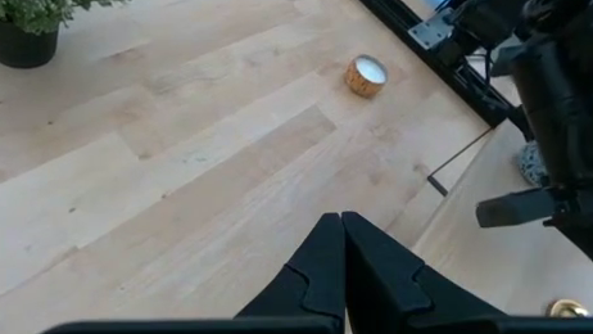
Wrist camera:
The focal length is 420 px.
What's the camera's distance to the surface at column 333, row 116?
=> About 59.7cm from the camera.
Straight-line distance, the surface at column 186, row 183 to the surface at column 472, row 36?
=> 55.4cm or so.
what is distance of the surface at column 186, row 183 to the camera
=> It's 45.5cm away.
How far back from the lens is the surface at column 213, row 316?
=> Depth: 39.8cm.
I need to know: is the surface at column 171, row 81 nearer the camera than the surface at column 472, row 36 is?
=> Yes.
From where this photo was taken, how far away is the surface at column 36, row 257?
=> Around 36.3cm.
Need depth of the surface at column 12, row 23 from the camera.
=> The depth is 38.6cm.
Judging from the image, how far is the surface at column 12, row 23 from the surface at column 333, row 116?
=> I get 39.0cm.
